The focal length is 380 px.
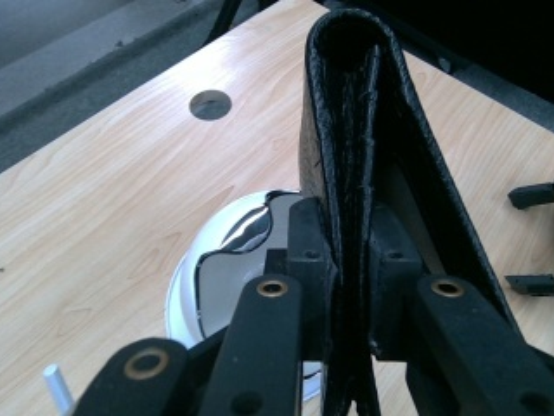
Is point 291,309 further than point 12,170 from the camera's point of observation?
No

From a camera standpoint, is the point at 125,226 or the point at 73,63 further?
the point at 73,63

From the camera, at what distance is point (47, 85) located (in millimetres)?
1327

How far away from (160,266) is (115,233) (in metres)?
0.06

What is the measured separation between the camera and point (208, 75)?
0.48m

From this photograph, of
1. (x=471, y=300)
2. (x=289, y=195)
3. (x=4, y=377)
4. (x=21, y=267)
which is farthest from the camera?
(x=21, y=267)

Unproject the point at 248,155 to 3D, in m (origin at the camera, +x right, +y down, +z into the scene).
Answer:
(-0.030, -0.058, 0.415)

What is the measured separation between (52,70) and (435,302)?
161.5cm

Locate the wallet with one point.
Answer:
[357,113]

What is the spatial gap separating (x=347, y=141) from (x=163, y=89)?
0.42 metres

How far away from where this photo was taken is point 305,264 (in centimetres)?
7.8

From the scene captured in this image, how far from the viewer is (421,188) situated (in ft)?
0.32

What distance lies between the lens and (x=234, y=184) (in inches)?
15.55

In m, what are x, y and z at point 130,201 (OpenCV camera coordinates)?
(-0.146, -0.006, 0.385)

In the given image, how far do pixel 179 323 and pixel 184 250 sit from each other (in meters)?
0.07

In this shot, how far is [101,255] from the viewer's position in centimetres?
35.7

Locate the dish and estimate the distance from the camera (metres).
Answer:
[193, 276], 0.232 metres

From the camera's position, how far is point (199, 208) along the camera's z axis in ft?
1.25

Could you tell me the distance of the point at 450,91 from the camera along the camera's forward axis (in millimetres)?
466
